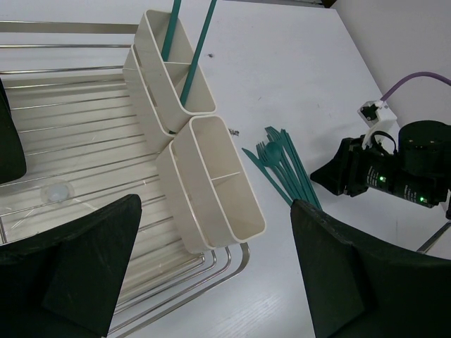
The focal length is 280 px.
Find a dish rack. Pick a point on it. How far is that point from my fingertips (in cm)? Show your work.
Where the fingertips would meet: at (214, 202), depth ≈ 14.9 cm
Dish rack: at (75, 119), depth ≈ 37.8 cm
Ahead = object depth − fingertip depth = 37.8 − 14.9 = 22.9 cm
Right of the fingertips ≈ -20.0 cm
Down from the fingertips ≈ -8.9 cm
Straight-line distance = √(ahead² + right² + down²) = √(22.9² + (-20.0)² + (-8.9)²) = 31.7 cm
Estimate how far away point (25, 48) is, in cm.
38.9
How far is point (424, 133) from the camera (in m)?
0.36
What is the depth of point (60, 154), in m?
0.36
